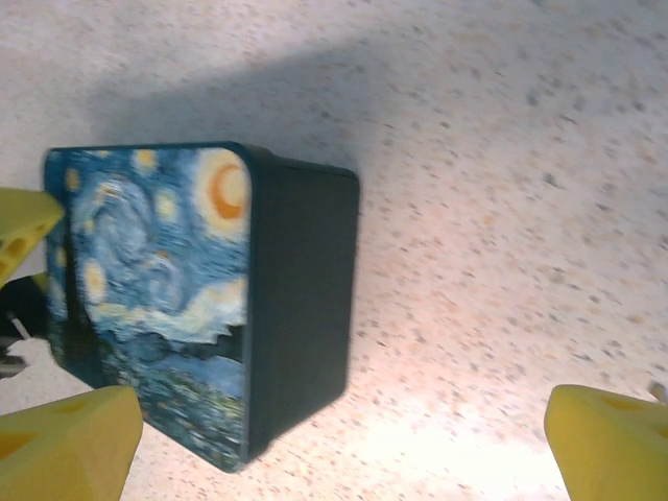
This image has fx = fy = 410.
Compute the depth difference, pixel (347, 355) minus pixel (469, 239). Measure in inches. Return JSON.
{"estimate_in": 1.4}
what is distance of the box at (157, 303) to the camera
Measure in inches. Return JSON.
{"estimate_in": 7.0}
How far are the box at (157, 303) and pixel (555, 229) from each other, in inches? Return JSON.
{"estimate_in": 6.6}
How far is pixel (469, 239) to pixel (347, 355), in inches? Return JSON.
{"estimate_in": 3.3}
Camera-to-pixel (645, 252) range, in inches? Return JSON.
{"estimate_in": 5.5}
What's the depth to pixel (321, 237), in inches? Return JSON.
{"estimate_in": 6.8}
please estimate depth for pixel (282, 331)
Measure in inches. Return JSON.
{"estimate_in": 6.3}
